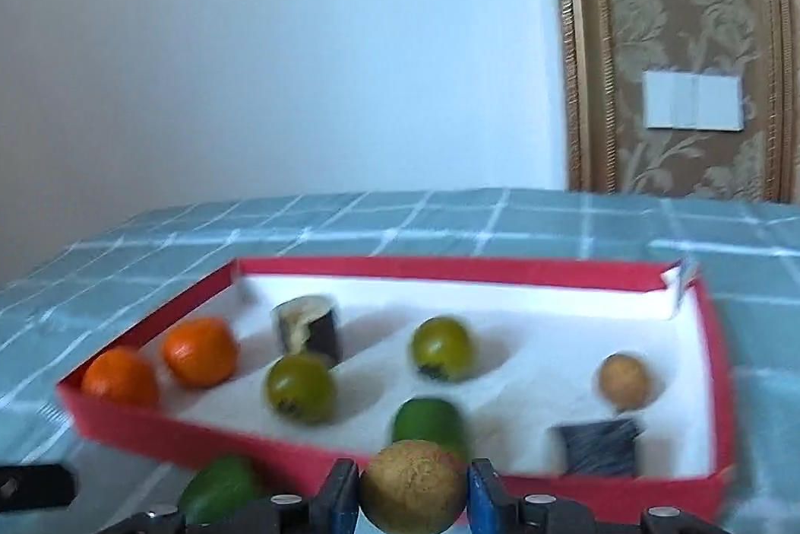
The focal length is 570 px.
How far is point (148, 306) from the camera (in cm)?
43.5
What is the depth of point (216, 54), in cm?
82.1
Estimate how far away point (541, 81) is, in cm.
82.6
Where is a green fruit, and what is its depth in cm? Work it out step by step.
Location: (301, 388)
Edge pixels: (264, 388), (335, 388)
Apparent size = 335 - 264 = 71 px
Actual size ≈ 3.2 cm
Distance = focal length · actual size / apparent size = 570 · 3.2 / 71 = 25.7 cm
